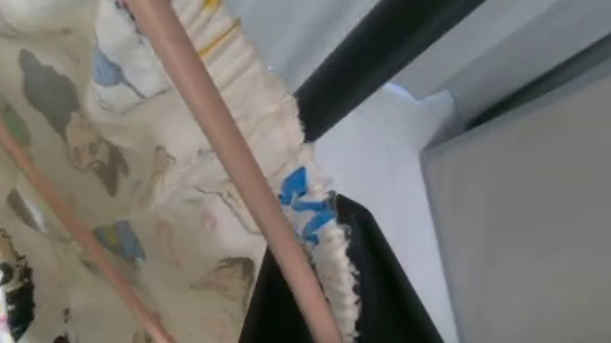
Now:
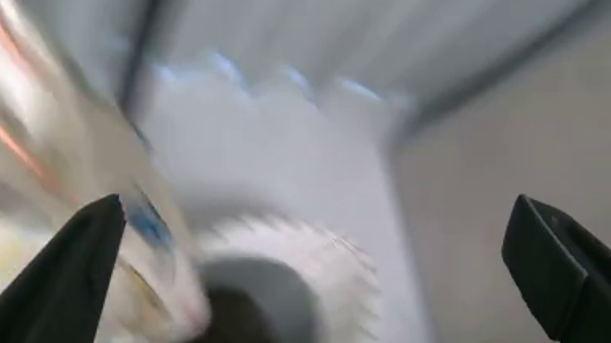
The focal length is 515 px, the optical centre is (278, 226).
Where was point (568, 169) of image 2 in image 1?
out of view
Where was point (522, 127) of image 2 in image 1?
[572, 146]
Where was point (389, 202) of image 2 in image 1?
[425, 209]
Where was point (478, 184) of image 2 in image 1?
[521, 200]
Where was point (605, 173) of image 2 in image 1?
out of view
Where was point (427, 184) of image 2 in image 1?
[466, 195]
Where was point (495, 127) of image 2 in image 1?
[543, 143]
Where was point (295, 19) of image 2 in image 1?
[339, 24]
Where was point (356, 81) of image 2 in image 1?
[394, 82]
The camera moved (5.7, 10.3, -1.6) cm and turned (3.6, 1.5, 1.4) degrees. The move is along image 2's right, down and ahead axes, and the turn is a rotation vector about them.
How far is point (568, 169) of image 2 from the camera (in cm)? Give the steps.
In image 1: out of view, so can't triangulate
Estimated depth ≈ 106.2 cm
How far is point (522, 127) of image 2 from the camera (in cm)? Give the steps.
In image 1: (572, 146)
Lens distortion: small
With the camera's turn undone = (572, 146) rotated by (-3.6, -1.5, -1.4) degrees = (551, 173)
Parallax in y = 173 - 127 = 46 px
Pixels from centre = 173 - 226 = -53 px
Depth = (focal length · move down - pixels from centre · move ahead) / parallax = (515 · 10.3 - (-53) · (-1.6)) / 46 = (5304.5 - 84.8) / 46 = 5219.7 / 46 = 113.5 cm
